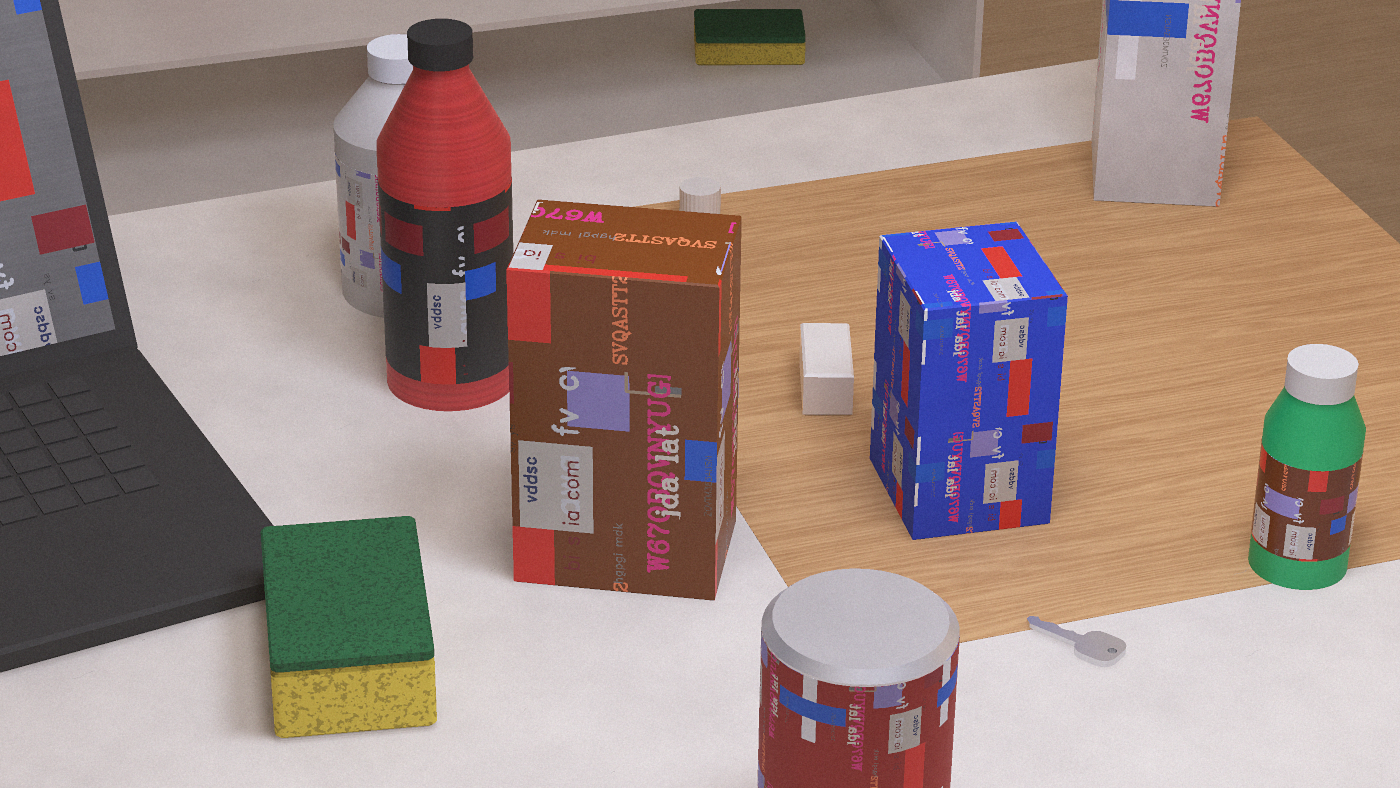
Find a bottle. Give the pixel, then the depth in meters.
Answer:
(445, 229), 1.477 meters

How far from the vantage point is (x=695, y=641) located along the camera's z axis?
4.477 feet

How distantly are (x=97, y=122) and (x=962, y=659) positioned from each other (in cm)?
143.7

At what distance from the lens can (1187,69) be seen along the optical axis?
5.509 ft

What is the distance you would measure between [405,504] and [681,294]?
0.210 metres

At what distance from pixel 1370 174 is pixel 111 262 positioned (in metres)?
2.442

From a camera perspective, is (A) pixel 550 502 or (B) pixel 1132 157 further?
(B) pixel 1132 157

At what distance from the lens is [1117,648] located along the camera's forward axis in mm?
1357

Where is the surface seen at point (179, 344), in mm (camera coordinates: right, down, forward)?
(-258, -25, 1580)

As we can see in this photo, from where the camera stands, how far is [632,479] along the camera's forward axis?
136.5cm

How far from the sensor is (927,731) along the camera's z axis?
1.180m

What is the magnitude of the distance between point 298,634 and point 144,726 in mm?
76

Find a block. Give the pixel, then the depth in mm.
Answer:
[826,369], 1518 mm

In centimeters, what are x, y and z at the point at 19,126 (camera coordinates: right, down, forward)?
(-32.6, -12.8, 152.9)

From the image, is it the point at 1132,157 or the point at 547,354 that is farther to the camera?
the point at 1132,157

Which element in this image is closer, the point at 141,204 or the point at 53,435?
the point at 53,435

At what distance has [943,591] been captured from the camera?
1399 millimetres

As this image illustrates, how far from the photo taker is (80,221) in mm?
1543

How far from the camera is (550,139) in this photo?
259.6cm
